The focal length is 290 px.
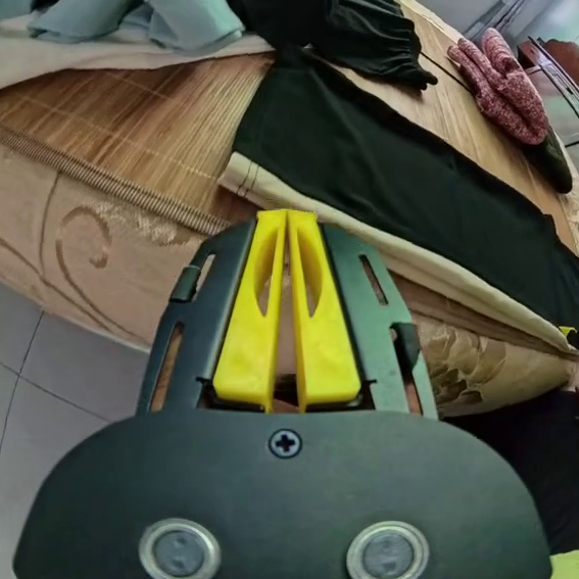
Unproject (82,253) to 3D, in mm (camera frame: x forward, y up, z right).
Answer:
(275, 28, -234)

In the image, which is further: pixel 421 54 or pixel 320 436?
pixel 421 54

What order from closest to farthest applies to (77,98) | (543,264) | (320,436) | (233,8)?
1. (320,436)
2. (77,98)
3. (233,8)
4. (543,264)

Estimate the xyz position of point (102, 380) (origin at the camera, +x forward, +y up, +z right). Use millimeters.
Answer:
(837, -334, -609)

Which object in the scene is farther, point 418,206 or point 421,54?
point 421,54

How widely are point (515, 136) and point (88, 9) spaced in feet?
4.667

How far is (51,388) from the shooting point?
2.477 ft

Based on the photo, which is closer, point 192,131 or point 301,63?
point 192,131

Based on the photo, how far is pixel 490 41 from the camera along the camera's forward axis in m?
0.707

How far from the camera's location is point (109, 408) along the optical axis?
82.8 cm

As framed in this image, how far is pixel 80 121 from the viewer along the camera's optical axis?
254 millimetres

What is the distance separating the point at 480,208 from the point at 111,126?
2.341 ft

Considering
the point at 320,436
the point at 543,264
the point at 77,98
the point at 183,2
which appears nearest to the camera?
the point at 320,436

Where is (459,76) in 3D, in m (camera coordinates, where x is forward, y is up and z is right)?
(0.857, 0.853, 0.741)

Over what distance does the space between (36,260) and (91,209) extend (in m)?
0.115

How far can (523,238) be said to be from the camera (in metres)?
0.607

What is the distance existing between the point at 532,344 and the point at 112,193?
2.587 ft

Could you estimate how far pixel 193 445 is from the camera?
53 mm

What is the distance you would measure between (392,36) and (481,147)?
43.6 cm

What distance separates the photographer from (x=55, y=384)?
765mm

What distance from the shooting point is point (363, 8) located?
0.465 m

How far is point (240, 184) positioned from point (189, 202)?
61mm

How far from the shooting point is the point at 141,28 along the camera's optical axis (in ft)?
0.908
